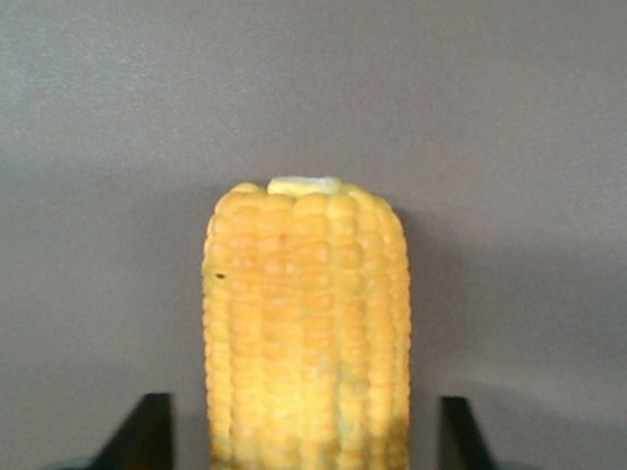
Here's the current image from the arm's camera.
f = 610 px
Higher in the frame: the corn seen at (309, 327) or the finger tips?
the corn seen at (309, 327)
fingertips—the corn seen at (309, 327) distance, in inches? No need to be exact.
approximately 2 inches
